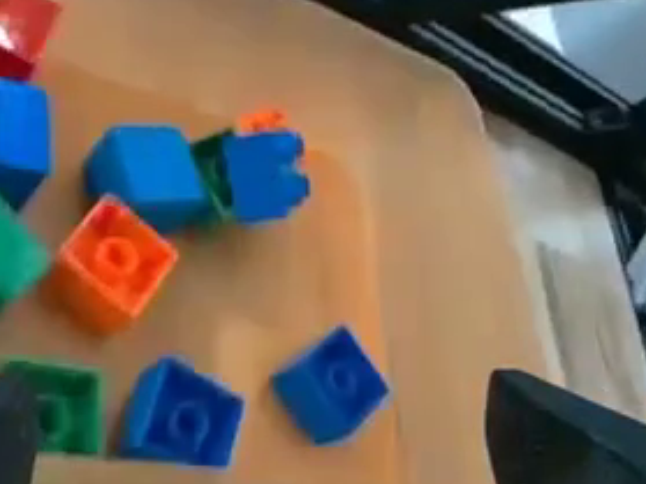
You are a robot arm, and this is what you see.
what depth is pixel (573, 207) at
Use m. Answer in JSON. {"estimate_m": 0.532}
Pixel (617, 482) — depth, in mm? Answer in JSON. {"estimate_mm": 82}
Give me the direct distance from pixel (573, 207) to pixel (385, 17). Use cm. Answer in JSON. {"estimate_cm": 19.0}
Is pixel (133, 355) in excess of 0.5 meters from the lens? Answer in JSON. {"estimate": false}
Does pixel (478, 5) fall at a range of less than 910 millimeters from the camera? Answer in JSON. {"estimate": true}
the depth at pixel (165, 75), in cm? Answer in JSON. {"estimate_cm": 31.6}
